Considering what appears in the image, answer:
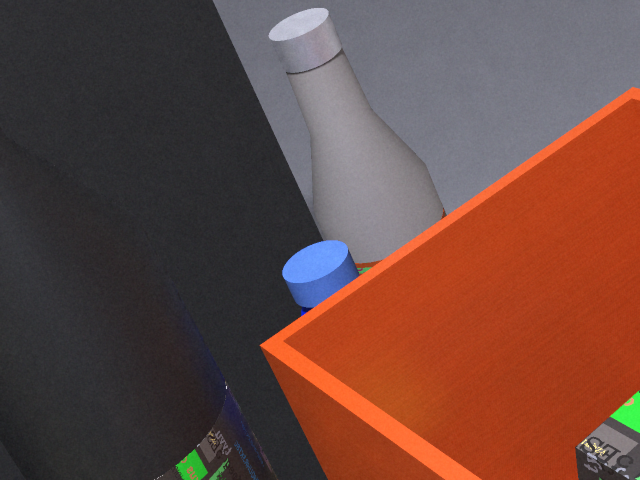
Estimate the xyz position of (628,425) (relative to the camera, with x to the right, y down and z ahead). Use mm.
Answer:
(126, 76, 583)

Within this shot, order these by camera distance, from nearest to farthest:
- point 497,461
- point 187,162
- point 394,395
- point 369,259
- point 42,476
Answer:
point 42,476 → point 394,395 → point 497,461 → point 369,259 → point 187,162

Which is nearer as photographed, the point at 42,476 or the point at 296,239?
the point at 42,476

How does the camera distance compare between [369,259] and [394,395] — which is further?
[369,259]

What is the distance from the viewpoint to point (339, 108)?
66.4 cm

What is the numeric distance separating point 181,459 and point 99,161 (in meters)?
0.376

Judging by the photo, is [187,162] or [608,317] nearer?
[608,317]

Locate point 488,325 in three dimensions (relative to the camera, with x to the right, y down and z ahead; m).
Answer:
(0.071, 0.036, 0.602)

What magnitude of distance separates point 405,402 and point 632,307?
12.2 centimetres

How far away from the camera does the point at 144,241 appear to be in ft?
1.744

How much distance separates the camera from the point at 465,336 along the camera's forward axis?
597 millimetres

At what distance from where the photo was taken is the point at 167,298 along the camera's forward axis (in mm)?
537

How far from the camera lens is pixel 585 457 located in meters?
0.579

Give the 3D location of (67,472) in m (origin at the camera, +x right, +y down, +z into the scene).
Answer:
(-0.094, 0.087, 0.532)

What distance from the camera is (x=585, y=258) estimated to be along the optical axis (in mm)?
619

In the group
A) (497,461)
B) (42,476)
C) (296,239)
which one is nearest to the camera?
(42,476)

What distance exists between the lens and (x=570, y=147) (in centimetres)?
59.8

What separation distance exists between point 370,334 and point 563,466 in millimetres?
132

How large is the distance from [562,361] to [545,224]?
6.6cm

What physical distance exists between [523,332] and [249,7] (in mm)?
3510

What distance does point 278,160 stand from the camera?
3.212ft

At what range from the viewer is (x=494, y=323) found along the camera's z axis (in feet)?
1.979

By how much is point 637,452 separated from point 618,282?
9.0 centimetres
